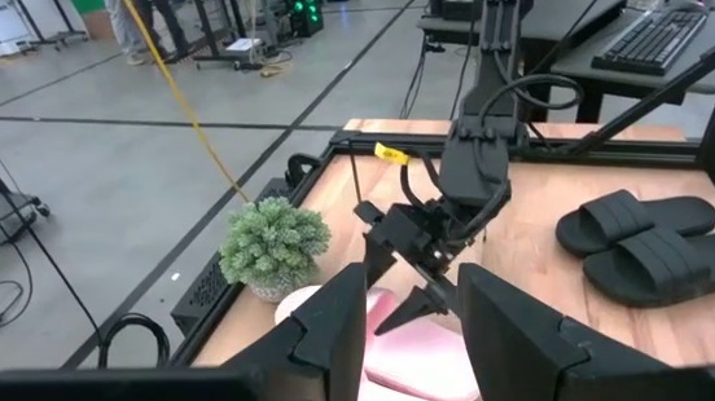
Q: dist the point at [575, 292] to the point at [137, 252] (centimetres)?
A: About 219.1 cm.
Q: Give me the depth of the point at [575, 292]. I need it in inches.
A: About 21.6 in.
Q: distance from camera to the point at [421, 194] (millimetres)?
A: About 787 mm.
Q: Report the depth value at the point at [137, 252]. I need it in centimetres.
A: About 220.4 cm.
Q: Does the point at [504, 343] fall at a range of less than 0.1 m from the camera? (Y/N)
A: Y.
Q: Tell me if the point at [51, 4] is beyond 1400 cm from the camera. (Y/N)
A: N.
